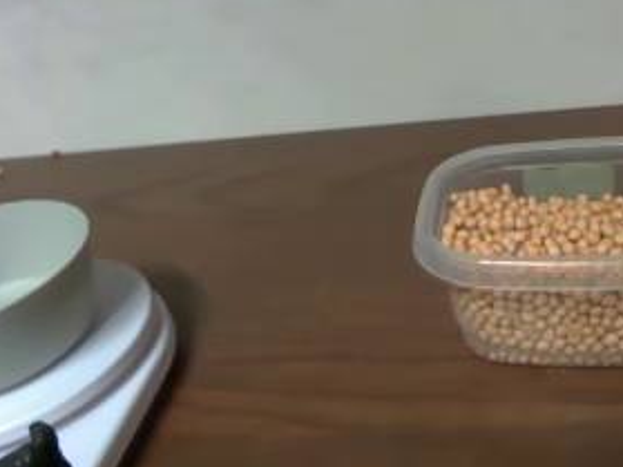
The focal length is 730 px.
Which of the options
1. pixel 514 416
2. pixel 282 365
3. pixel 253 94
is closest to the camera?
pixel 514 416

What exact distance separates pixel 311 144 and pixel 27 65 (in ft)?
0.856

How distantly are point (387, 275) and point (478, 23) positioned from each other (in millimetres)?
249

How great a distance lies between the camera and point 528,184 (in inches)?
14.87

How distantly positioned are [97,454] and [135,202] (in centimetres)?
29.4

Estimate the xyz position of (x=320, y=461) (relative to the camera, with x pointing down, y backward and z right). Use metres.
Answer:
(0.100, -0.322, 0.005)

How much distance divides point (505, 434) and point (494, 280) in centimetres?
7.0

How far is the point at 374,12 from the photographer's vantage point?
57.7cm

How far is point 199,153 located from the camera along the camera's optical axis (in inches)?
25.68

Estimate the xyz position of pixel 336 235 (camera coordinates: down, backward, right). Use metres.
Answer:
(0.002, -0.484, 0.018)

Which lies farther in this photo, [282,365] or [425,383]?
[282,365]

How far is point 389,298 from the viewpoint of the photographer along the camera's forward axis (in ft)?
1.353

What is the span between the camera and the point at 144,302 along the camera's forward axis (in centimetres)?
39.2

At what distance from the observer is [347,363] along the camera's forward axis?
0.373 meters

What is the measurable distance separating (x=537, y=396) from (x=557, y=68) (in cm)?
33.6

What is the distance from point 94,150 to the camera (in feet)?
2.308

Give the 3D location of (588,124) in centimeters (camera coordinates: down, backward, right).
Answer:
(-8.7, -55.2, 22.0)

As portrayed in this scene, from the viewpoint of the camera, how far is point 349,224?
492mm

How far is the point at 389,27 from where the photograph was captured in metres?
0.581

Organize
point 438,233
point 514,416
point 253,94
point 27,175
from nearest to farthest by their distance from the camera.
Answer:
point 514,416 < point 438,233 < point 253,94 < point 27,175

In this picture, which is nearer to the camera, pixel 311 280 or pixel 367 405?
pixel 367 405

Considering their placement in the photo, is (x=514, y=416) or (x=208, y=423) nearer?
(x=514, y=416)

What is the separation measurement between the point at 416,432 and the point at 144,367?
138mm
